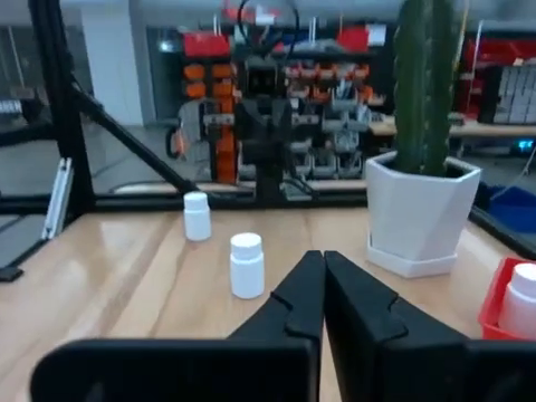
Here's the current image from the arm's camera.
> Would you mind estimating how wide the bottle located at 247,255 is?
1.5 in
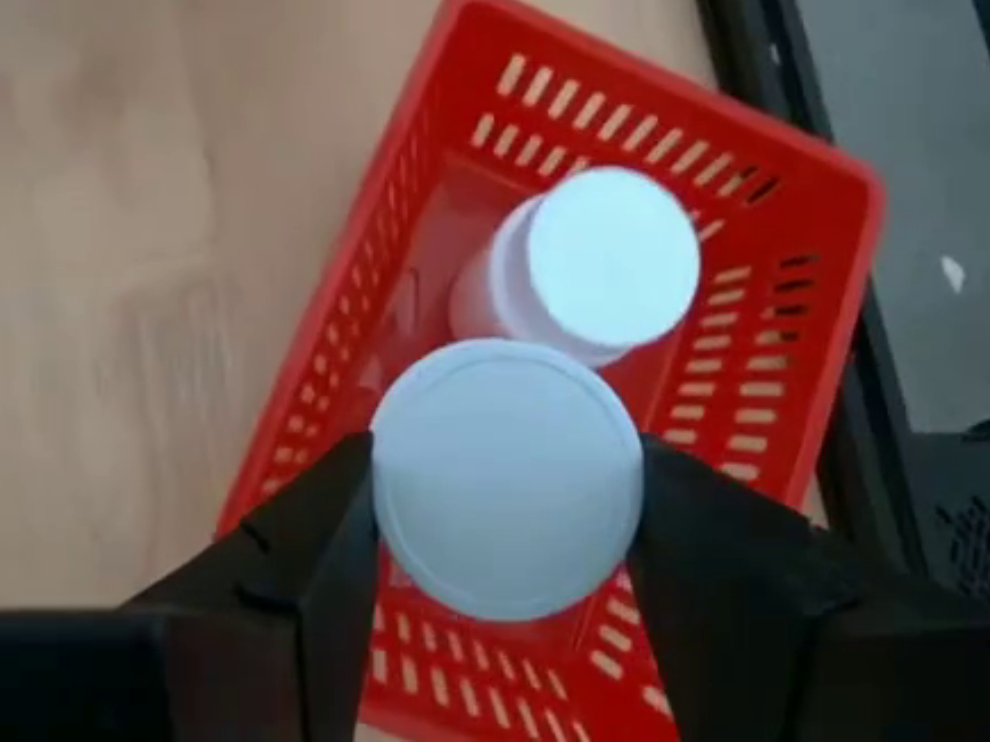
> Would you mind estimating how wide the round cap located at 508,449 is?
1.3 in
